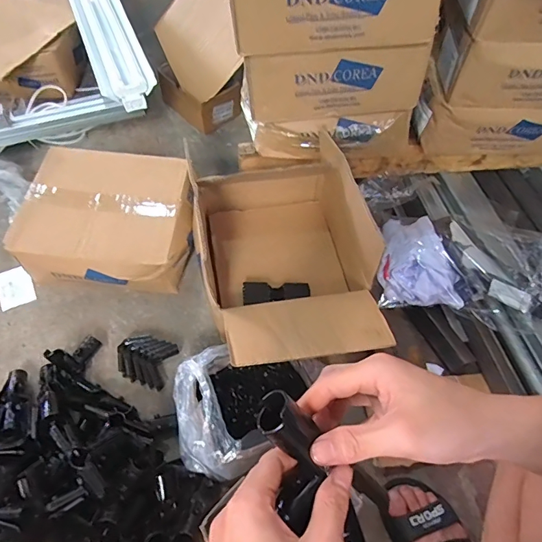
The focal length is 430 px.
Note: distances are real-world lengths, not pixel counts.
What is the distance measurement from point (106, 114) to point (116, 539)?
87.6 cm

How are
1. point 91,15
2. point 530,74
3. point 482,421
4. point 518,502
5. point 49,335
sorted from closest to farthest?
point 482,421, point 518,502, point 530,74, point 49,335, point 91,15

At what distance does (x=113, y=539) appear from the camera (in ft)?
1.941

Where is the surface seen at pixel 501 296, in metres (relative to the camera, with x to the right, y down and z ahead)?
(0.436, 0.048, 0.806)

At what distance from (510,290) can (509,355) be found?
0.127m

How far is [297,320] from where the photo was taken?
27.99 inches

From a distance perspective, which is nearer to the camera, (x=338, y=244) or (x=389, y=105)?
(x=389, y=105)

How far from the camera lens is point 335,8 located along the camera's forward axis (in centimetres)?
61.5

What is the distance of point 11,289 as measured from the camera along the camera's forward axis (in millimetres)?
893

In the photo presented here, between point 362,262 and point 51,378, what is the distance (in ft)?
1.912

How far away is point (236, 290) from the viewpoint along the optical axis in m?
0.874

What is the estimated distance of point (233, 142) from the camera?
1.154m

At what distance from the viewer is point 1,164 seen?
100.6cm

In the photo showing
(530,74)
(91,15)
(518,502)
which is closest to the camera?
(518,502)

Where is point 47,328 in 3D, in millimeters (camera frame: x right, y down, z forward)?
(-446, 114, 847)

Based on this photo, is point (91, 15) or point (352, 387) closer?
point (352, 387)

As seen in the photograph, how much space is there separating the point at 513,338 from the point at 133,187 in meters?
0.827

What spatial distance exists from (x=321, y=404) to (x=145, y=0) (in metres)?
1.673

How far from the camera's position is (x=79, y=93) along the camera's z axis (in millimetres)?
1222

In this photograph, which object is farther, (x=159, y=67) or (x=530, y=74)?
(x=159, y=67)

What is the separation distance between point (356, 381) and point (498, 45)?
66.6 centimetres

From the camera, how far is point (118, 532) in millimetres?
593

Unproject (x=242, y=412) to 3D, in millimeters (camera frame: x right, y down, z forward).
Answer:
(-51, 252, 758)
